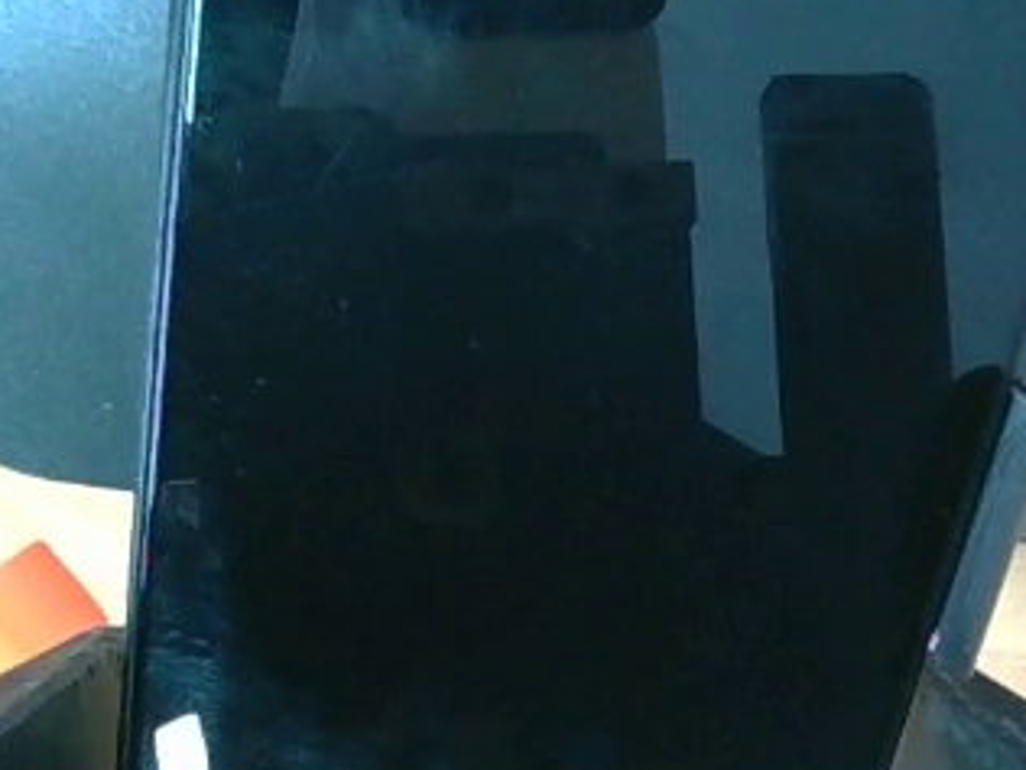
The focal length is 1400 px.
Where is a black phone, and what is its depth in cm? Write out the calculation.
Location: (618, 193)
Edges: (165, 358), (995, 435)
Size in pixels = √((995 - 165)² + (435 - 358)²) = 834 px
Physical size ≈ 6.5 cm
Distance = focal length × physical size / size in pixels = 1400 × 6.5 / 834 = 10.9 cm
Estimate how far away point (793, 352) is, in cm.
10.8
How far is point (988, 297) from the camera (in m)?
0.106
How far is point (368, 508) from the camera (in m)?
0.113
